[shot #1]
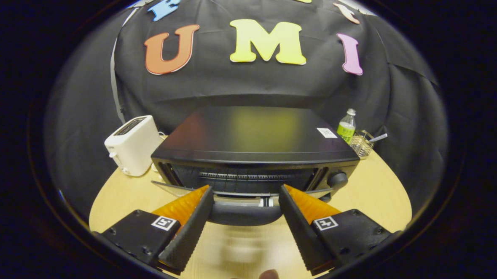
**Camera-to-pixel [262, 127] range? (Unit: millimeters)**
~260 millimeters

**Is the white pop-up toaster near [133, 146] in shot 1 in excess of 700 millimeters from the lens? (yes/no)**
No

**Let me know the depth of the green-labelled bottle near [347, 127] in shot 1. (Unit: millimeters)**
~362 millimeters

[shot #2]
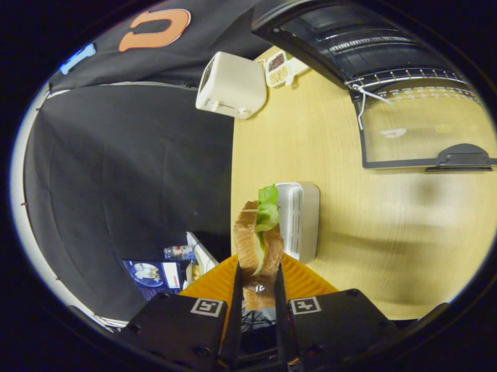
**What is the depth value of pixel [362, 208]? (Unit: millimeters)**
~201 millimeters

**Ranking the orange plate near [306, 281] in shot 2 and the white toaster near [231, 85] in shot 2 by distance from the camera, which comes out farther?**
The white toaster

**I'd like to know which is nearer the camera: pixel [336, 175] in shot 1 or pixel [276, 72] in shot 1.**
Pixel [336, 175] in shot 1

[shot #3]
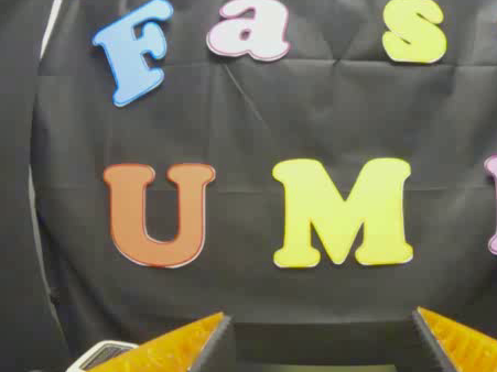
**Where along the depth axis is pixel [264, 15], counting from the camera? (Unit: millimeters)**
~887 millimeters

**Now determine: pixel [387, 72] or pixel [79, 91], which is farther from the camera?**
Pixel [79, 91]

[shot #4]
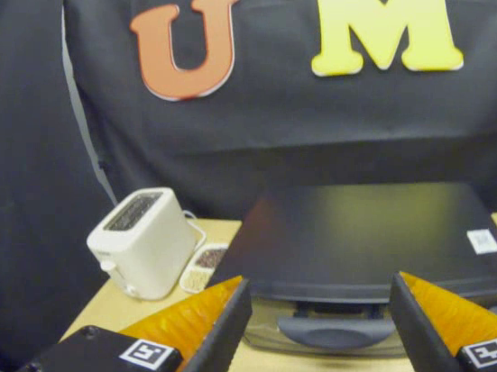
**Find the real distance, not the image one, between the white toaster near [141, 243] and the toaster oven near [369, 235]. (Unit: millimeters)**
~374 millimeters

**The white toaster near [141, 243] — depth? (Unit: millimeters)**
~482 millimeters

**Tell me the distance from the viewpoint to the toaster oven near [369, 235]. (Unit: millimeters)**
~316 millimeters

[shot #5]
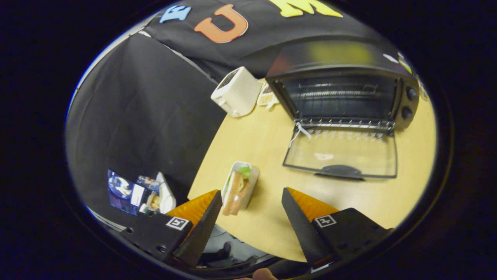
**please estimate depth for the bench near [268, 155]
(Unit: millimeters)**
~370 millimeters

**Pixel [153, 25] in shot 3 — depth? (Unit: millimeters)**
~941 millimeters

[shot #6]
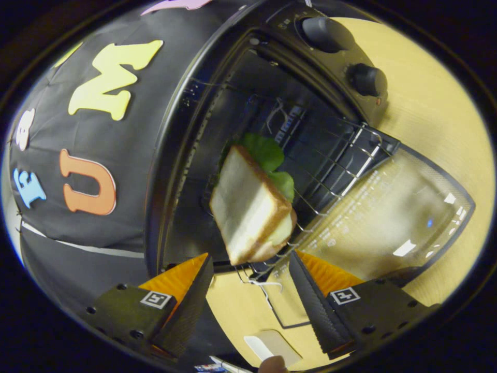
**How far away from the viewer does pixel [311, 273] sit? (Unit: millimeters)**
~100 millimeters

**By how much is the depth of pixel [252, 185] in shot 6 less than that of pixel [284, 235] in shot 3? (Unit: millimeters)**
692 millimeters

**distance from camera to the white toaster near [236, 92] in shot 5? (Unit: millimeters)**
~434 millimeters

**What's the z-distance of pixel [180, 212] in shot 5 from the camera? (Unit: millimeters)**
~78 millimeters

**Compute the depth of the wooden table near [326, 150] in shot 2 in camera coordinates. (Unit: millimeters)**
~261 millimeters

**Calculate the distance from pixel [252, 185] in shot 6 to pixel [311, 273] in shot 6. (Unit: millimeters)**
~98 millimeters

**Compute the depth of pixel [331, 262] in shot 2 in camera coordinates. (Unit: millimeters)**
~232 millimeters

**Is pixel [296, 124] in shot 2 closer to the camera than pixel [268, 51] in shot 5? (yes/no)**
Yes

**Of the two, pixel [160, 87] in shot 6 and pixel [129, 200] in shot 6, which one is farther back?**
Pixel [129, 200] in shot 6

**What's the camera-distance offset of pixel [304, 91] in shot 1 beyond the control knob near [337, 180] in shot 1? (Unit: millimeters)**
~391 millimeters

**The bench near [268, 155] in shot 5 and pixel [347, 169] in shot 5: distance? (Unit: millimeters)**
~229 millimeters

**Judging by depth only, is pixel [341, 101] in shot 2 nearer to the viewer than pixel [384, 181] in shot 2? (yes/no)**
No

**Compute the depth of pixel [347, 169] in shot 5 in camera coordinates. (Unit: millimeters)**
~213 millimeters

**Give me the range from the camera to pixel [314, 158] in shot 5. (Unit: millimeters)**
~279 millimeters

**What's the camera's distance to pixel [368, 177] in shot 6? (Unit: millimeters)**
~156 millimeters

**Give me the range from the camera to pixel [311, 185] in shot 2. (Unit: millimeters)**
~267 millimeters

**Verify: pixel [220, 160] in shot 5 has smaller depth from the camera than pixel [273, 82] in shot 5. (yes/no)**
No

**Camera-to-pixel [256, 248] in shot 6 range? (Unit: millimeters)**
~152 millimeters

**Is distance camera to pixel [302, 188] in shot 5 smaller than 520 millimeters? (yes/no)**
Yes

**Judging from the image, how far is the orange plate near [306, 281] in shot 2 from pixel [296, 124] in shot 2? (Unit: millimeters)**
~329 millimeters

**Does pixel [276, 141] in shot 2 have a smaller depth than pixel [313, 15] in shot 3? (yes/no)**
Yes

